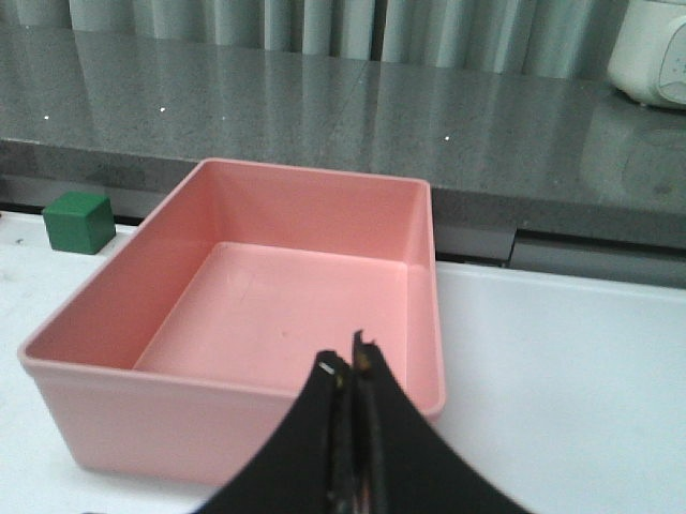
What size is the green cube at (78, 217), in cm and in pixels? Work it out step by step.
Actual size ≈ 6.7 cm
Edges: (78, 192), (78, 252)
Size in pixels = 252 - 192 = 60 px
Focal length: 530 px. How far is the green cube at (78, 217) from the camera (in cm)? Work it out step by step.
Depth = focal length * actual size / size in pixels = 530 * 6.7 / 60 = 59.2 cm
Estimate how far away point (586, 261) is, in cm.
59.9
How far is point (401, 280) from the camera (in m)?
0.56
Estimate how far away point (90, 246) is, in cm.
56.6
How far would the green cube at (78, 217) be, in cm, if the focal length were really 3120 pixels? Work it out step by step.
Depth = focal length * actual size / size in pixels = 3120 * 6.7 / 60 = 348.4 cm
